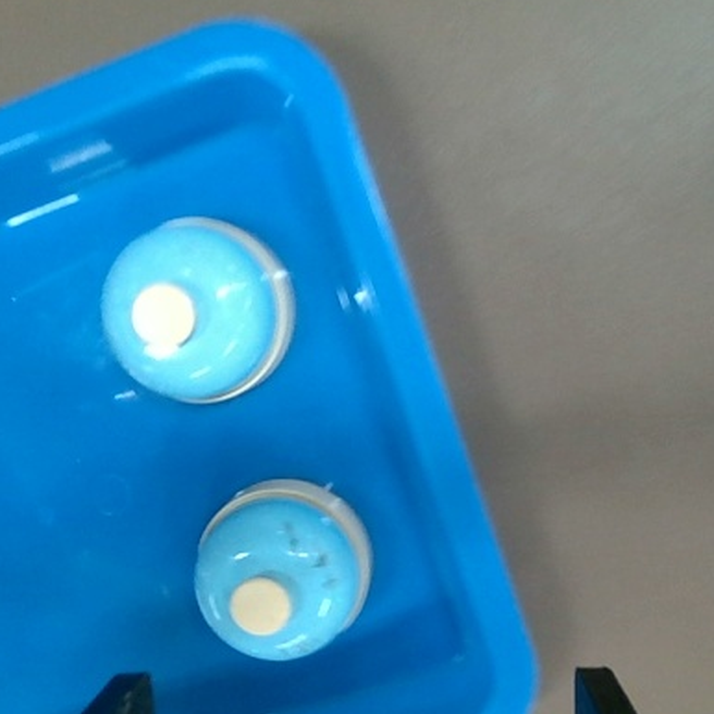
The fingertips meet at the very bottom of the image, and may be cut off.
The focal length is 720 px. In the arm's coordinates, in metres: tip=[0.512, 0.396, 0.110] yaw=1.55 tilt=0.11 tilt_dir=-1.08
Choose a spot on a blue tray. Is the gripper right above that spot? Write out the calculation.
Blue tray: at (19, 502)
Going straight down, the gripper lands at: (406, 532)
Gap right in the image ~ -0.152 m
Gap up in the image ~ 0.011 m
Image right, in the arm's axes = (cos(yaw), sin(yaw)) = (cos(1.55), sin(1.55)) = (0.021, 1.000)
Image up, in the arm's axes = (-sin(yaw), cos(yaw)) = (-1.000, 0.021)
Move = gap right * image right + gap up * image up = -0.152 * (0.021, 1.000) + 0.011 * (-1.000, 0.021) = (-0.014, -0.152) m
Target = tip + move = (0.512, 0.396) + (-0.014, -0.152) = (0.498, 0.244) m
Distance to move = sqrt((-0.014)**2 + (-0.152)**2) = 0.153 m
Lined up (within 0.02 m)? 0.153 >= 0.02, so no
